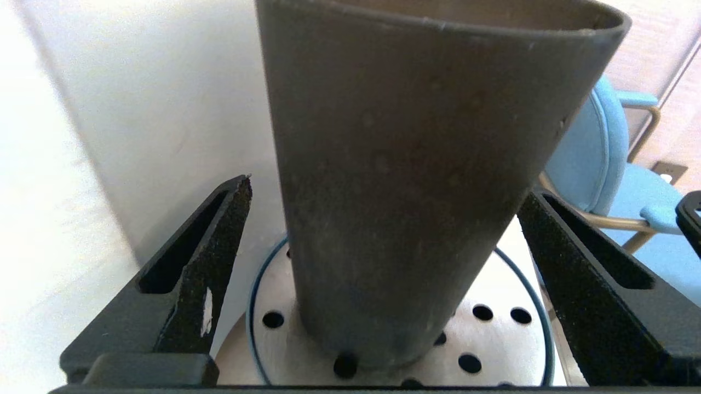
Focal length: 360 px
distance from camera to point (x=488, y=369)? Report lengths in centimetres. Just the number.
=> 14.6
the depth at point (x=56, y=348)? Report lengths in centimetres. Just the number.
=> 12.0
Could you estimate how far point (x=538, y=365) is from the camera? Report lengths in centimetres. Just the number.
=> 14.5
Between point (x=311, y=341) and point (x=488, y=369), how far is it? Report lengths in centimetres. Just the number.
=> 7.7
